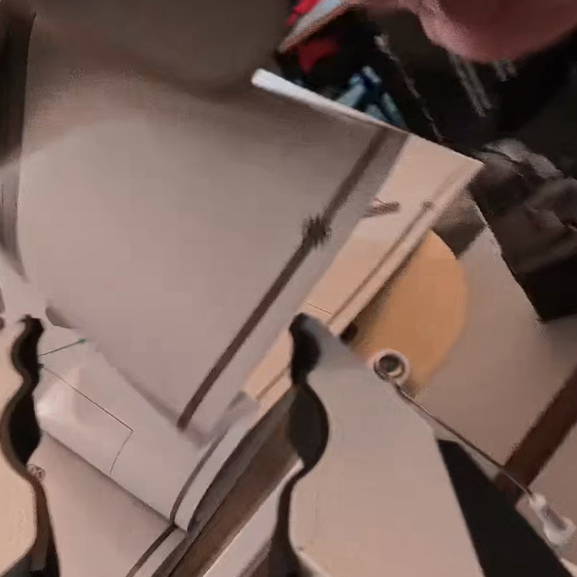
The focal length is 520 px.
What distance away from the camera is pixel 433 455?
3.59 inches

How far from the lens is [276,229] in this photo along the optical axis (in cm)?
10.9

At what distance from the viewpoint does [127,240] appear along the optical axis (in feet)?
0.375

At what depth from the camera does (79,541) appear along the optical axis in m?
0.167

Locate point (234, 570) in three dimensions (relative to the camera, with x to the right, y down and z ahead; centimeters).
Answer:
(-1.9, 10.0, 17.0)

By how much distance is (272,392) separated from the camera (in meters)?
0.204

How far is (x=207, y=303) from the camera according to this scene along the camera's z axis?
11.6 centimetres

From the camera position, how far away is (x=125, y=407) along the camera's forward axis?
199 mm

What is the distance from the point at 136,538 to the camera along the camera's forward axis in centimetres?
17.4

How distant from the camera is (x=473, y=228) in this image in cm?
59.7
